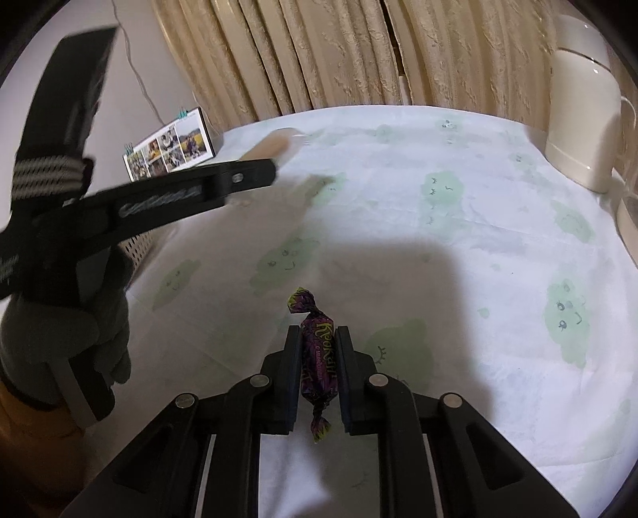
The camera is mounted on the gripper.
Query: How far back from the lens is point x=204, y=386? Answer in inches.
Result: 5.4 inches
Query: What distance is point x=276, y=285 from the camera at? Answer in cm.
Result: 18.2 centimetres
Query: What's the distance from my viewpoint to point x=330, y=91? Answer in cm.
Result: 75.5 centimetres
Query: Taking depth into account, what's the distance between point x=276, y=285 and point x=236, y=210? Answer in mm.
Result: 146 millimetres
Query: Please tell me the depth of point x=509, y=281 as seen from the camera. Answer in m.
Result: 0.128 metres
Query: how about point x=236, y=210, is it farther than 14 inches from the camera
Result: No
